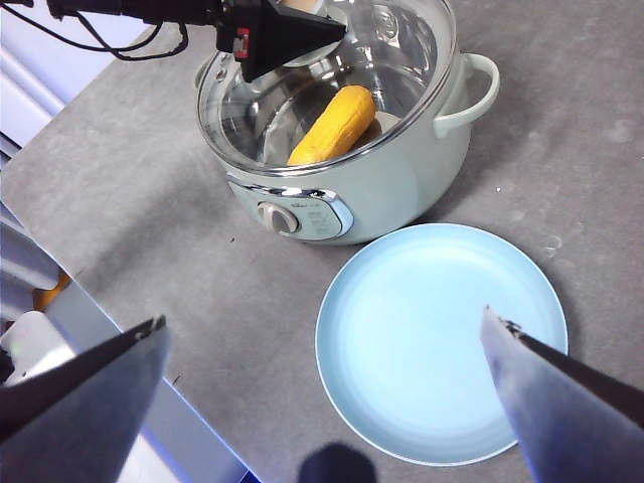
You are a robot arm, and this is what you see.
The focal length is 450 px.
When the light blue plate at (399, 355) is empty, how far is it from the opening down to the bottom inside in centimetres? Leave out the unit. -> 1.7
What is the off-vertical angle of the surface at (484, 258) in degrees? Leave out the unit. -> 62
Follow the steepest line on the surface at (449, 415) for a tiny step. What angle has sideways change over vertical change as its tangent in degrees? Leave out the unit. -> 90
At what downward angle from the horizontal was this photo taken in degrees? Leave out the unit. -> 55
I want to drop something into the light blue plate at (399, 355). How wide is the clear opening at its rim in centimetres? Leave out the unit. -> 18.8
